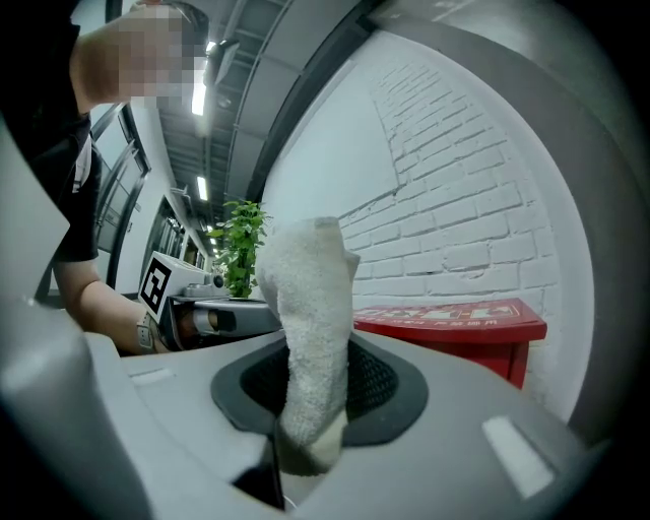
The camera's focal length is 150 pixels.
Input: From this vantage point, how far off is the surface at x=240, y=144? Roughly is fine.
Output: Roughly 2.1 m
Input: What depth does the camera see the surface at x=426, y=194 at? Roughly is fine.
Output: Roughly 0.4 m
Input: Distance of the surface at x=200, y=239 from camera < 2.8 m?
Output: No
Input: At what distance from the camera does the surface at x=289, y=128 appear? Roughly is fine.
Output: Roughly 2.0 m
Input: Which of the two, the surface at x=184, y=214 or the surface at x=254, y=314, is further from the camera?
Output: The surface at x=184, y=214
